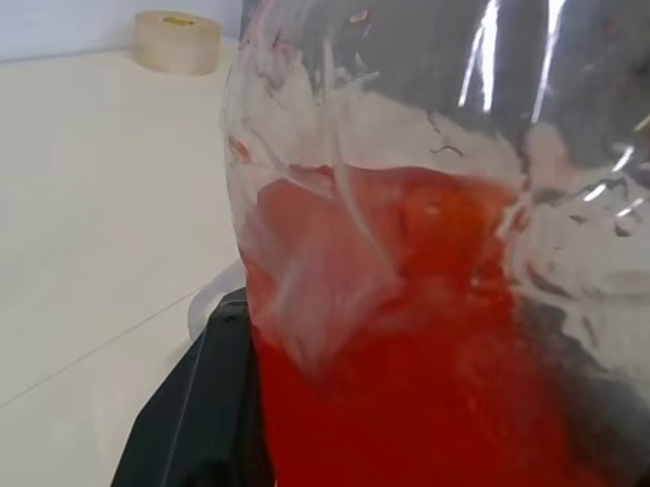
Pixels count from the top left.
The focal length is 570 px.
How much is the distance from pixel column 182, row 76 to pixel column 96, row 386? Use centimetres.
My estimate is 46.6 cm.
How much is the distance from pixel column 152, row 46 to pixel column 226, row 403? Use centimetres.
My estimate is 63.6 cm.
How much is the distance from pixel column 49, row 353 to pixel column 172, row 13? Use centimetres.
My estimate is 52.7 cm.
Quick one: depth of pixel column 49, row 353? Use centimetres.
It's 26.6 cm away.
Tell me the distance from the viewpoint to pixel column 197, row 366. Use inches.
2.7 in.
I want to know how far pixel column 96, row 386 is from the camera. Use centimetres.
Approximately 25.5 cm.
